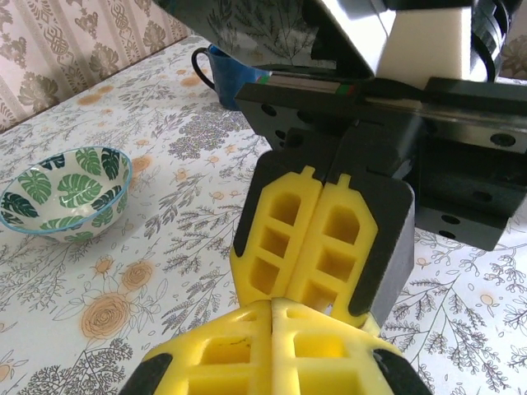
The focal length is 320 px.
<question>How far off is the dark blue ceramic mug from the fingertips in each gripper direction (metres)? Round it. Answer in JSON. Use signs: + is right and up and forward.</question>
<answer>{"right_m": -0.05, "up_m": 0.03, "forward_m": 0.41}</answer>
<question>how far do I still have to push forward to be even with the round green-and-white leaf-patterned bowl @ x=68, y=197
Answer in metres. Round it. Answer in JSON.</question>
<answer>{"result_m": 0.25}</answer>
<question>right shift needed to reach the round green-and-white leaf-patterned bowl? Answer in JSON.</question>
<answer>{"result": false}</answer>
